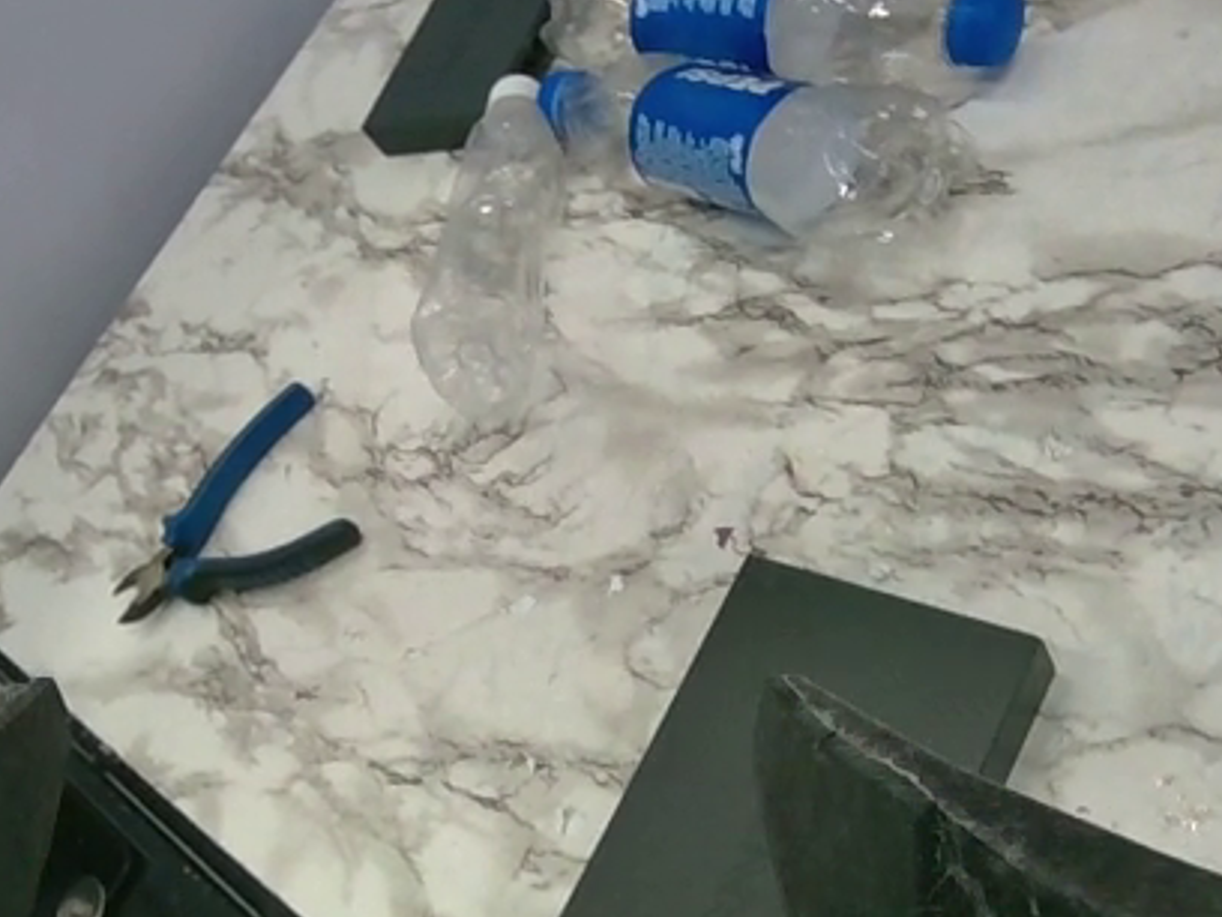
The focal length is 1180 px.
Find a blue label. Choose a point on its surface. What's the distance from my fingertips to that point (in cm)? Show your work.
Where the fingertips would meet: pixel (403, 708), depth: about 14.9 cm
Blue label: pixel (696, 118), depth: about 47.2 cm
Forward = object depth - fingertip depth = 47.2 - 14.9 = 32.3 cm
Right of the fingertips: about 10.5 cm
Down from the fingertips: about -19.5 cm
Straight-line distance = sqrt(forward^2 + right^2 + down^2) = sqrt(32.3^2 + 10.5^2 + (-19.5)^2) = 39.2 cm
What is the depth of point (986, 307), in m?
0.42
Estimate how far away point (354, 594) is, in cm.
53.7
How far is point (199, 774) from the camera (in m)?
0.54
